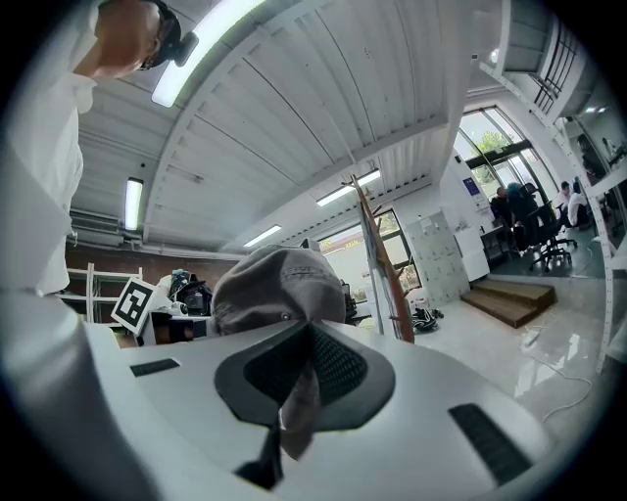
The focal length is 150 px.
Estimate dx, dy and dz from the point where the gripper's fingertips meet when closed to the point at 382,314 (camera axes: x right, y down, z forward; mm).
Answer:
(411, 335, 661)

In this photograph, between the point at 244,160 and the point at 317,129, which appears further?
the point at 244,160

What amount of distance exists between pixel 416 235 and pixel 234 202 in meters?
3.750

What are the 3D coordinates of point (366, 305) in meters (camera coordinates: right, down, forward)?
(1.401, 1.502, 3.550)

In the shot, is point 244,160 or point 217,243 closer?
point 244,160

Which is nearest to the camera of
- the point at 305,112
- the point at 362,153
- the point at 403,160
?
the point at 305,112

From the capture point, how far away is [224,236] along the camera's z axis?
11.539 feet

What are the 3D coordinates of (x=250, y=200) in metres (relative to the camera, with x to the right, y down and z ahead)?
(-1.155, -0.884, 2.589)

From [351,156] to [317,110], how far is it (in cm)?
76.7

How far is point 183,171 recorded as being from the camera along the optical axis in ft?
4.984

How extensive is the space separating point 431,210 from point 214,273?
6.073 m

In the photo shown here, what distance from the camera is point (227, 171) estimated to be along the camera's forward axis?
183.8cm

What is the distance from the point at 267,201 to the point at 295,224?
1.370 m

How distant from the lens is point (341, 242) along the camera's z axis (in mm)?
4415

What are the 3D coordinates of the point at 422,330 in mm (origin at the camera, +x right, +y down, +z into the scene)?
(1699, 1277, 1802)

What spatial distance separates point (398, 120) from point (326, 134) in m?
1.095

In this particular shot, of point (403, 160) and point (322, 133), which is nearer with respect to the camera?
point (322, 133)

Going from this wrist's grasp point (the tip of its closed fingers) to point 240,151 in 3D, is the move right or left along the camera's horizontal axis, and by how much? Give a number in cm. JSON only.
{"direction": "left", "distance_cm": 91.3}

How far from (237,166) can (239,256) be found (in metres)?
3.052

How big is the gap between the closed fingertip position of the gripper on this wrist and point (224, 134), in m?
2.072

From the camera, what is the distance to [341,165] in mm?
2165

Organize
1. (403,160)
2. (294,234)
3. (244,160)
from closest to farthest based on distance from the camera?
(244,160) → (403,160) → (294,234)

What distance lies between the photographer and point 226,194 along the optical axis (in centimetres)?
225.2

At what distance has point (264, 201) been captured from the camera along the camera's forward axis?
2.733m

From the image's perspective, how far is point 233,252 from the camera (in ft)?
14.344

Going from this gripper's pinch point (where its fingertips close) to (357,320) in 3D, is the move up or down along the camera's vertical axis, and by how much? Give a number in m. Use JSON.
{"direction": "down", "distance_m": 1.789}

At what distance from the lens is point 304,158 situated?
79.39 inches
